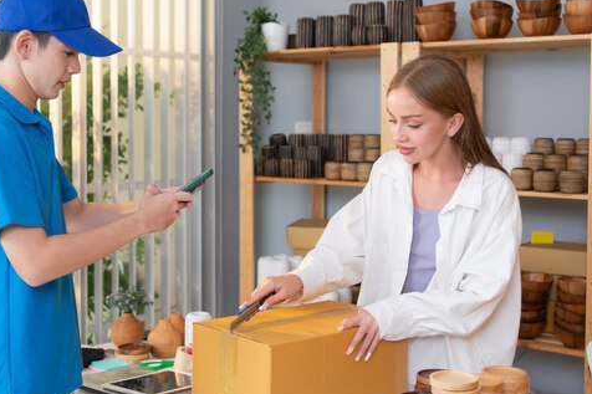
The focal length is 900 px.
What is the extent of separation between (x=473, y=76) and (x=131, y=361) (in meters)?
2.21

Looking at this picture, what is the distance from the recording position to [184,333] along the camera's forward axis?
2.72 m

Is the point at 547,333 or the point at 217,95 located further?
the point at 217,95

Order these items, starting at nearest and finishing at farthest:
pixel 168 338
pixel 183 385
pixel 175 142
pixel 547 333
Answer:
pixel 183 385
pixel 168 338
pixel 547 333
pixel 175 142

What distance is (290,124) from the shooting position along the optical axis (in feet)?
15.9

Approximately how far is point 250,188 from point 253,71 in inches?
22.1

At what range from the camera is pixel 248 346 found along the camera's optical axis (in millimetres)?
1911

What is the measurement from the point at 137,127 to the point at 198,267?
80 cm

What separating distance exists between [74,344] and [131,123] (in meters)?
2.16

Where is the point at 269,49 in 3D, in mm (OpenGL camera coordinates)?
(-127, 703, -4277)

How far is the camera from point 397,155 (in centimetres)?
247

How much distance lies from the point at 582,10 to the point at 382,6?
91 centimetres

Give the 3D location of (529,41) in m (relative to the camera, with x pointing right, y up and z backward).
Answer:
(0.91, 0.61, -3.52)

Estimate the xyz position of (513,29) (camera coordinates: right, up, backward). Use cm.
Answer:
(97, 75, -403)

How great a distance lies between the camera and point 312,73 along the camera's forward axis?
468 cm

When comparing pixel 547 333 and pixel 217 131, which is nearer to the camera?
pixel 547 333

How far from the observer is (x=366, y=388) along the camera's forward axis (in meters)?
2.07

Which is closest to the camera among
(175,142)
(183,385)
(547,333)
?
(183,385)

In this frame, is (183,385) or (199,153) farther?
(199,153)

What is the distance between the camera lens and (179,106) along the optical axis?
441 cm

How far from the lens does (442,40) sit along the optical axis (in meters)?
3.77

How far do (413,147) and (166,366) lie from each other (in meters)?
0.91

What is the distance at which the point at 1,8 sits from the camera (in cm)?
198
